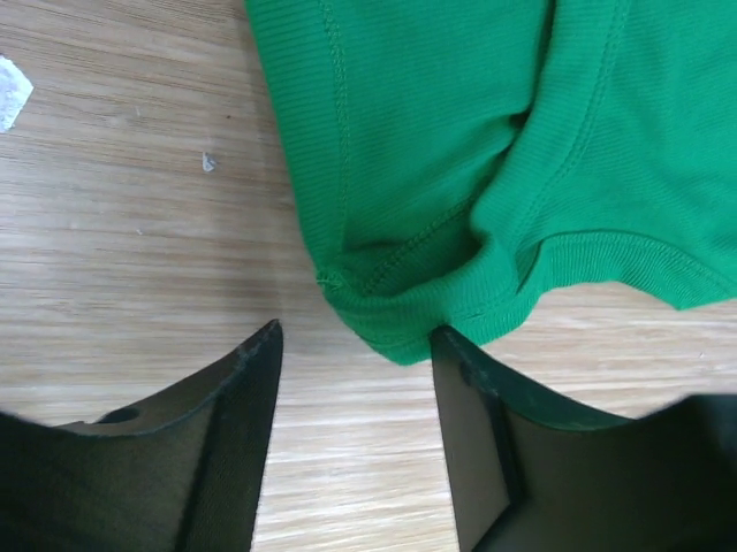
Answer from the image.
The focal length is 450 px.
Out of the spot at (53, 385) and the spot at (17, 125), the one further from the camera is the spot at (53, 385).
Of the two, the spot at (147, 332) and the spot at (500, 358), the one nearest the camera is the spot at (147, 332).
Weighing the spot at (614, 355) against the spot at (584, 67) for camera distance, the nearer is the spot at (584, 67).
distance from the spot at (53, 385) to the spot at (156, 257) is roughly 5.3 centimeters
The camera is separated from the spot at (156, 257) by 13.1 centimeters.
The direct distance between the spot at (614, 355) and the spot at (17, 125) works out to 23.7 centimeters.
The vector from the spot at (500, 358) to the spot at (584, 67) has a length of 11.2 centimeters.
